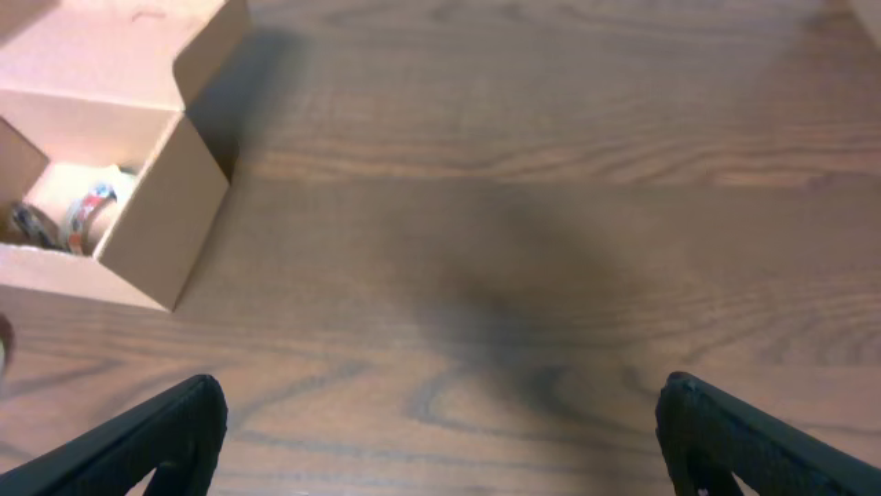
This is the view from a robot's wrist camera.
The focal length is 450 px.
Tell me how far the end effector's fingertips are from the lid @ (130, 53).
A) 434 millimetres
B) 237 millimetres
A) 434 millimetres
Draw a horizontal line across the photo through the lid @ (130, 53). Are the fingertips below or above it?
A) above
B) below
B) below
